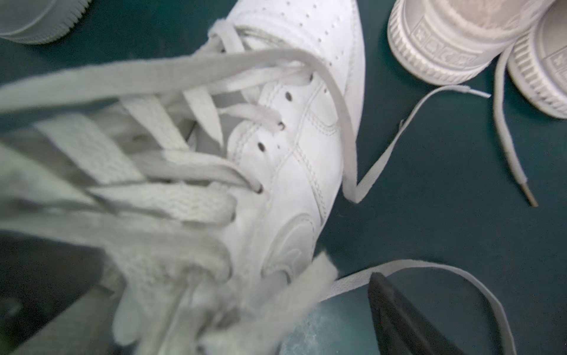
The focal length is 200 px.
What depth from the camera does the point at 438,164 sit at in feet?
0.503

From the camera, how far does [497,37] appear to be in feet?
0.377

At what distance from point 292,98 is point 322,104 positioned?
0.018m

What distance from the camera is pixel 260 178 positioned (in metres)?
0.076

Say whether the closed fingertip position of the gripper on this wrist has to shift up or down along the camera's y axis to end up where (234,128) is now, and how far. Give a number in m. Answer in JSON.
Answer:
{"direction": "up", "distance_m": 0.067}

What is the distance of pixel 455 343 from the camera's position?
0.469 ft

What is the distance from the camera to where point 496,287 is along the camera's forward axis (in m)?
0.146

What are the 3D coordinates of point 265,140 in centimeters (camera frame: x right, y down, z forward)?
(-0.8, -1.3, 8.0)

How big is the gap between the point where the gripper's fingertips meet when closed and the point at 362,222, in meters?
0.081

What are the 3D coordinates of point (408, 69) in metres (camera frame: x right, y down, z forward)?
(0.093, -0.075, 0.150)

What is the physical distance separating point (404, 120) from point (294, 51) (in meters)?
0.115

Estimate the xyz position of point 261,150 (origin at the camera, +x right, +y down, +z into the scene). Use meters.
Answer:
(-0.010, -0.009, 0.080)

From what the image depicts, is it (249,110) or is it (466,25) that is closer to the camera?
(249,110)

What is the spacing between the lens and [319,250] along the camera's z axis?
0.488ft

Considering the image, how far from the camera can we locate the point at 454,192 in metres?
0.152

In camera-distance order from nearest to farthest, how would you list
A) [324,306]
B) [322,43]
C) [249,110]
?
[249,110]
[322,43]
[324,306]

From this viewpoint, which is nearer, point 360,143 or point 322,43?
point 322,43

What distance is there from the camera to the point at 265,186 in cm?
7.6

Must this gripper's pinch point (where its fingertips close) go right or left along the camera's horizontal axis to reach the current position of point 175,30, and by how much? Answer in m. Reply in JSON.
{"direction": "left", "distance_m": 0.091}

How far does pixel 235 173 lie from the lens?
6.8 cm

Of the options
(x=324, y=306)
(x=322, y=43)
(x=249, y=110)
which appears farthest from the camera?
(x=324, y=306)

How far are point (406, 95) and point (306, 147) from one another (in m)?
0.119

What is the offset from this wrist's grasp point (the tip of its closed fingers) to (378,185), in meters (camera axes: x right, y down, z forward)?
(0.070, -0.044, 0.057)

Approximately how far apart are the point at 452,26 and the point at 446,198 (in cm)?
10.7

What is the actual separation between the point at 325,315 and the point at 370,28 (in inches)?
8.33

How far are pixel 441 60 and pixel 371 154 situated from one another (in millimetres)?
72
